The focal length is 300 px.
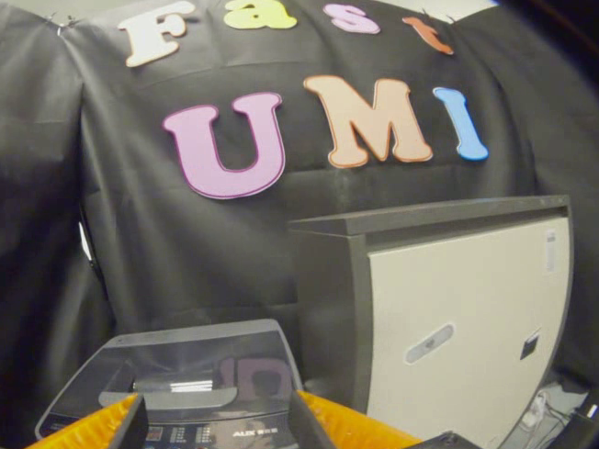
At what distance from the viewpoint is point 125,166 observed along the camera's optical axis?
285mm

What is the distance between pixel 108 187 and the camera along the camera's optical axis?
0.280 metres

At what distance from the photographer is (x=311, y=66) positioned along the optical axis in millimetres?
340

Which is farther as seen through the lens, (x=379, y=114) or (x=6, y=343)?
(x=379, y=114)

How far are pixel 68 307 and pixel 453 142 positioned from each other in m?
0.564

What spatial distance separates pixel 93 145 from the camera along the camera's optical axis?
0.279 m

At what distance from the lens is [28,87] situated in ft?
0.730

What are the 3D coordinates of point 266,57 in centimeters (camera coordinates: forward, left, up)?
(32.5, 2.1, 24.4)

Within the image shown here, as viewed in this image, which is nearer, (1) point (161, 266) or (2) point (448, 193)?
(1) point (161, 266)

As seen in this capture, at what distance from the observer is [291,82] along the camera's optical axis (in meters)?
0.336

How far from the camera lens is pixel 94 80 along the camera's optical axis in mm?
287

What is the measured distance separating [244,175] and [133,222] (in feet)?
0.437

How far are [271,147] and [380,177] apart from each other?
13.5 cm

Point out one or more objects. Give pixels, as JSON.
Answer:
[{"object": "tall cabinet", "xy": [465, 328]}]

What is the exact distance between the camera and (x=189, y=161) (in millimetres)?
305

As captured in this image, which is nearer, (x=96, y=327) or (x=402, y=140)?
(x=96, y=327)

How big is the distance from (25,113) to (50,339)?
32.4 cm

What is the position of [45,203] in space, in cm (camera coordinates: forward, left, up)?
(26.1, 28.8, 4.5)
